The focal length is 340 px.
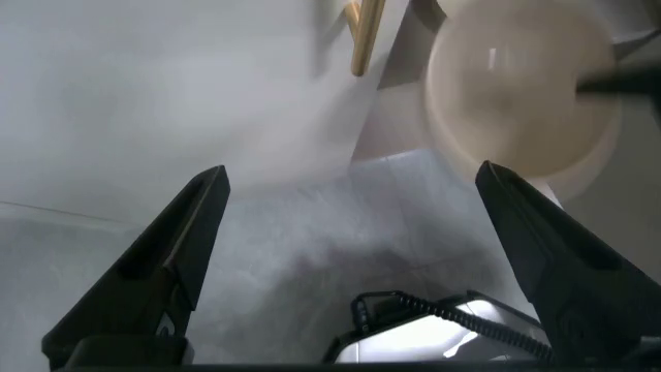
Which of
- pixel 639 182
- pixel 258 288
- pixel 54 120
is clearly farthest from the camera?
pixel 258 288

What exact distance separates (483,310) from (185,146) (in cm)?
47.6

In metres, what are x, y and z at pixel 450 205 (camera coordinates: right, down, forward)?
(0.265, 0.032, 0.743)

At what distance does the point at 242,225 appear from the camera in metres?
0.71

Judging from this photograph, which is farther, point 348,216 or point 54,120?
point 348,216

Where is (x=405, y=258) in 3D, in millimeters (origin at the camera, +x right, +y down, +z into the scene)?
(161, 147, 724)

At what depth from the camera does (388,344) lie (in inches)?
19.62

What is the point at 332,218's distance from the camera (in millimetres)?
721

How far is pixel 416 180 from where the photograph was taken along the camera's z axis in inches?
29.32

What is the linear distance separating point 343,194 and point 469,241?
0.965 ft

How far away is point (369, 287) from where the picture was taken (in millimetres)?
713

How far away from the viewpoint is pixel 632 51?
0.40m

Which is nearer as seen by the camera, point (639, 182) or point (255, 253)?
point (639, 182)

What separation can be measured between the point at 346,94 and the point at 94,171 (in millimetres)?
277

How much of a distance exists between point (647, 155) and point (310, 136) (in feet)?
1.43

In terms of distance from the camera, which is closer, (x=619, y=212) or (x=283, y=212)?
(x=619, y=212)

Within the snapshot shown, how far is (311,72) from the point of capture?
0.924 feet

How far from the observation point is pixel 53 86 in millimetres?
215

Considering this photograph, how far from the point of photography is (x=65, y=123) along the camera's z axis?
0.840 ft

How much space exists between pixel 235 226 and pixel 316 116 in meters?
0.41

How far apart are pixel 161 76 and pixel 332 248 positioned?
53.3 centimetres

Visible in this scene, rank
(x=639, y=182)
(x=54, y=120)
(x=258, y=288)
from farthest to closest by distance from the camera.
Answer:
(x=258, y=288), (x=639, y=182), (x=54, y=120)

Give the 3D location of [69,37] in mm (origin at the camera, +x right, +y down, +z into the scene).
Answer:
(-143, -84, 183)
